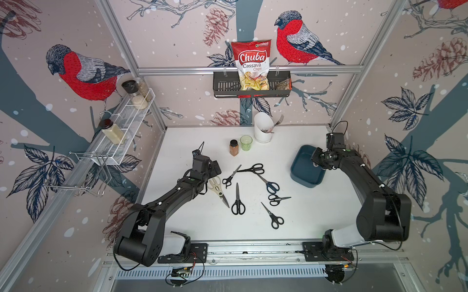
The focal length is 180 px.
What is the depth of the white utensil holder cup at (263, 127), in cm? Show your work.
Edges: (263, 112), (263, 142)
Physical span ≈ 19.0 cm
Span in pixels = 142 - 112 = 30 px
Distance = focal length · physical span / span in pixels = 180 · 19.0 / 30 = 114.0 cm
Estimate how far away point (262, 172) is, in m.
0.99
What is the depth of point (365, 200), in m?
0.47
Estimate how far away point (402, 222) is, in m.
0.43
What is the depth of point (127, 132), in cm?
71.0
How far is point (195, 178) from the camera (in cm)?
69.8
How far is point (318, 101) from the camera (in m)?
1.16
